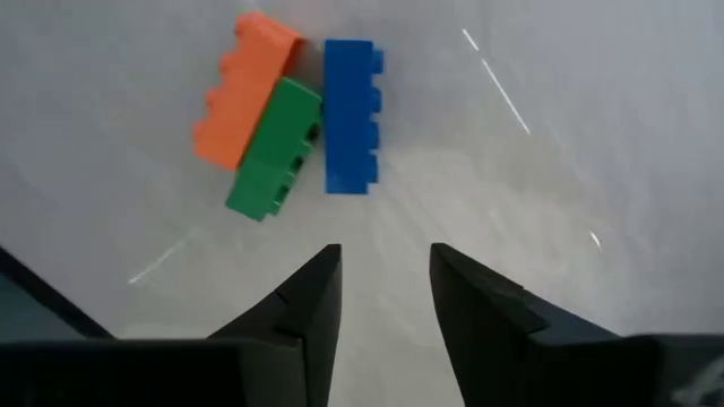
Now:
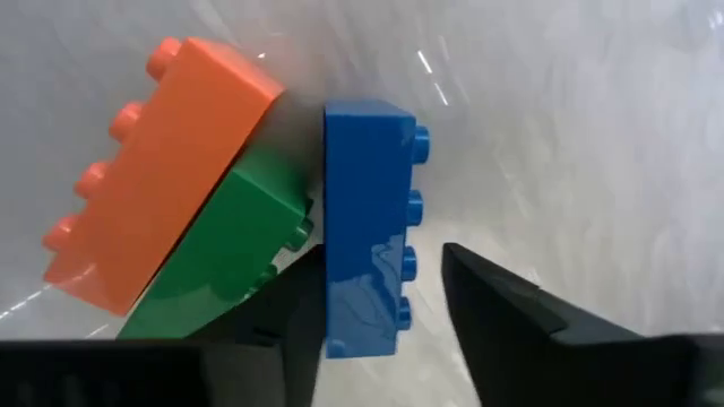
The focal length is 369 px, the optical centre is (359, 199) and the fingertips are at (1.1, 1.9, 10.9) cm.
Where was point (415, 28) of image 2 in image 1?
out of view
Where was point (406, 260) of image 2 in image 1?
[371, 132]
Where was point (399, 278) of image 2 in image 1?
[369, 145]
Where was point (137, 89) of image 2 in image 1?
[229, 44]
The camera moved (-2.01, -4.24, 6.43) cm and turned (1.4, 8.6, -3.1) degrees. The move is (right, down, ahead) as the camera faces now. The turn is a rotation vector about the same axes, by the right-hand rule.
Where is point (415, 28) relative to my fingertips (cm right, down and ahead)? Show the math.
Same point in image 1: out of view, so can't triangulate
Estimated depth ≈ 10.7 cm
Right of the camera = (x - centre x) * depth / focal length = (415 - 359) * 10.7 / 369 = 1.6 cm
Down from the camera = (y - centre y) * depth / focal length = (28 - 199) * 10.7 / 369 = -5.0 cm
From the fingertips = (right, down, depth) - fingertips = (1.6, -5.0, 10.7) - (1.1, 1.9, 10.9) = (0.5, -6.9, -0.2) cm
Between the fingers? no
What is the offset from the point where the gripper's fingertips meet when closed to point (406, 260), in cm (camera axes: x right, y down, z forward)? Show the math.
Same point in image 1: (371, 132)
Lens distortion: small
Corrected for the turn = (371, 132) rotated by (-1.4, -8.6, 3.1) degrees = (319, 140)
Disparity in y = 140 - 260 = -120 px
Pixels from centre = 140 - 199 = -59 px
Depth = (focal length * move down - pixels from centre * move ahead) / disparity = (369 * (-4.24) - (-59) * 6.43) / (-120) = (-1564.56 - (-379.37)) / (-120) = -1185.19 / (-120) = 9.9 cm
Right of the camera = (x - centre x) * depth / focal length = (406 - 359) * 9.9 / 369 = 1.3 cm
Down from the camera = (y - centre y) * depth / focal length = (260 - 199) * 9.9 / 369 = 1.6 cm
From the fingertips = (right, down, depth) - fingertips = (1.3, 1.6, 9.9) - (1.1, 1.9, 10.9) = (0.2, -0.3, -1.0) cm
Between the fingers? yes
